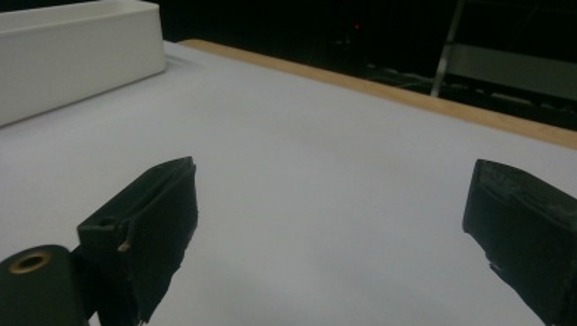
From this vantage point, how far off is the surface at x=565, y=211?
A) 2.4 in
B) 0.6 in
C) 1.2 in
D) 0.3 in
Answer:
A)
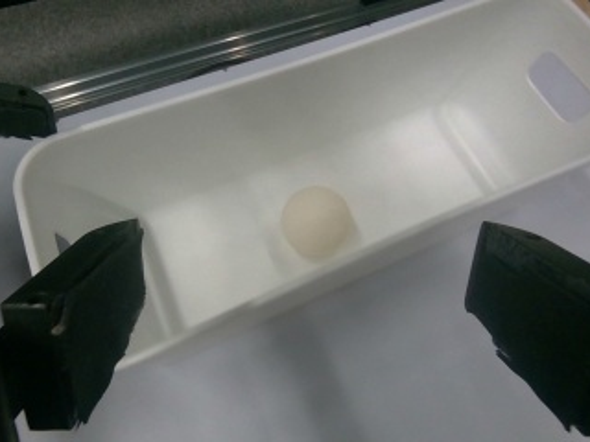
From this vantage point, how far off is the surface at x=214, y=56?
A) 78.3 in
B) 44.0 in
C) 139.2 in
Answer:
B)
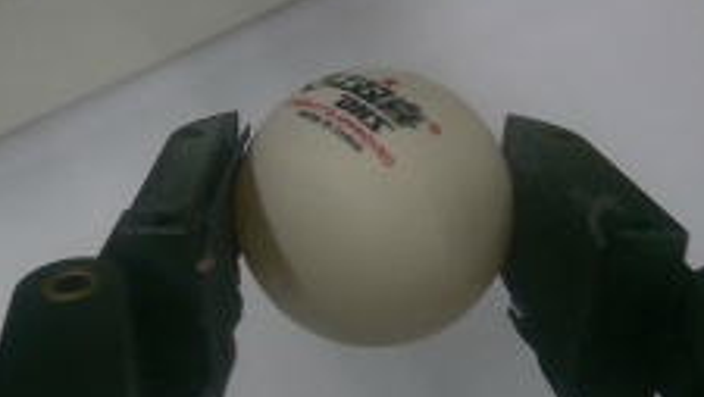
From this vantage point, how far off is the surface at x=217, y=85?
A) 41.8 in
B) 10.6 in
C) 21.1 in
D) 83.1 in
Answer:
B)
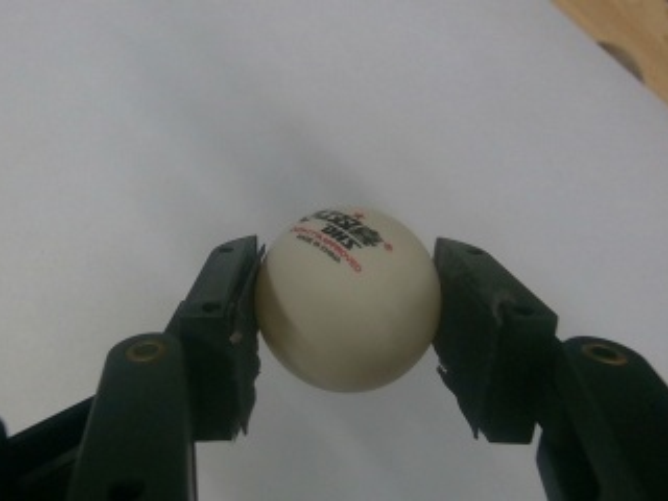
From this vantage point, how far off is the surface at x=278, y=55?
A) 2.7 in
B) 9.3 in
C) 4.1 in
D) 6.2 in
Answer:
B)
